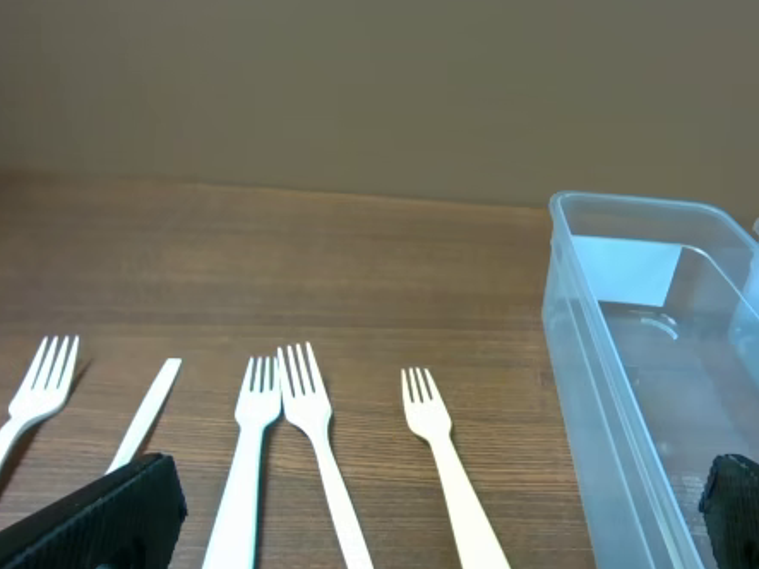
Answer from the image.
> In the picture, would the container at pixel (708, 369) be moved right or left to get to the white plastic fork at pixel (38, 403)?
Left.
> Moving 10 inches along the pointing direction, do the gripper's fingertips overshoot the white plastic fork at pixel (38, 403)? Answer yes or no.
Yes.
